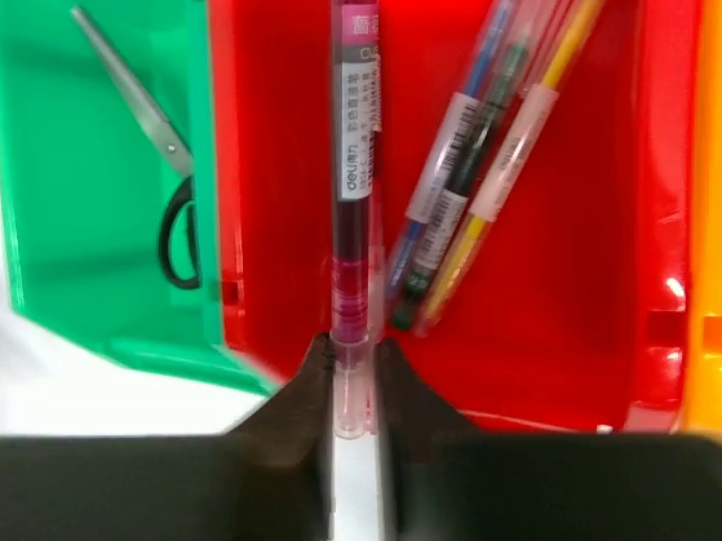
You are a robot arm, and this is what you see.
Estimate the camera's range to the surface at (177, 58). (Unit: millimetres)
Approximately 234 mm
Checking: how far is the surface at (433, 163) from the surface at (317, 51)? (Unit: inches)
Approximately 2.3 in
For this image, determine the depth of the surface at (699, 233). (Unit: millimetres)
Approximately 100 mm
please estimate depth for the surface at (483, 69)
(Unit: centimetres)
Approximately 17.7 cm
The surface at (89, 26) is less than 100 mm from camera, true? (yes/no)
No
